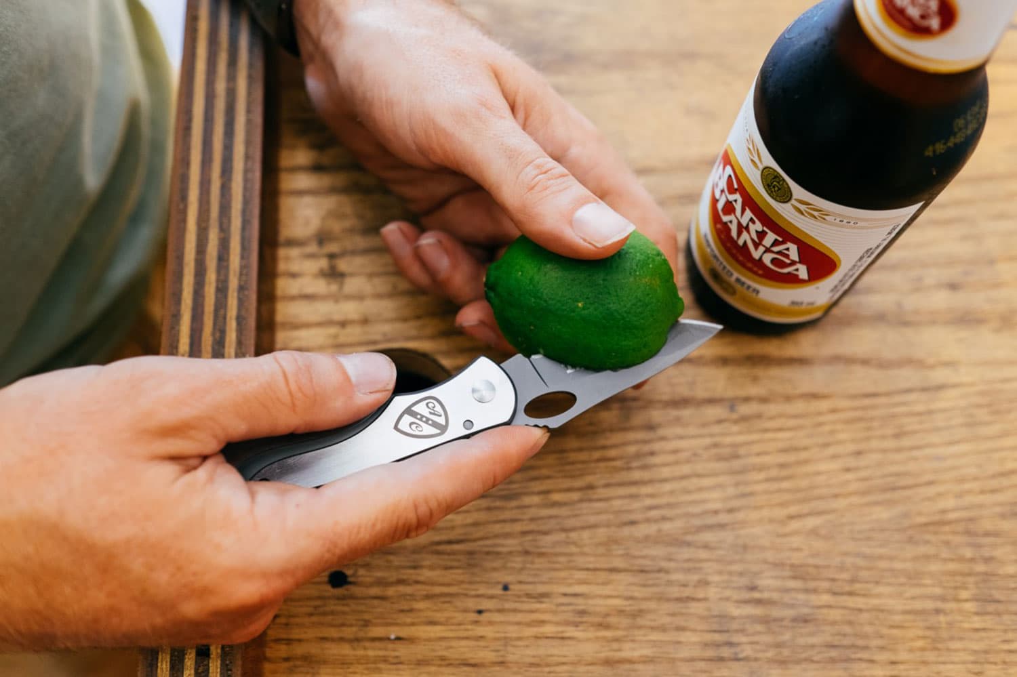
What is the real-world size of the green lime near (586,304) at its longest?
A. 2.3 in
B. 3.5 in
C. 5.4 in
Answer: A
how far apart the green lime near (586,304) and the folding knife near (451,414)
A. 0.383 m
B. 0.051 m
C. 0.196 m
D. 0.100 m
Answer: B
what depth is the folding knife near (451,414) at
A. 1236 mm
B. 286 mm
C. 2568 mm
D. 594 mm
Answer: B
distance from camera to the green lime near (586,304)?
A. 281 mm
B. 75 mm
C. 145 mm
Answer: A
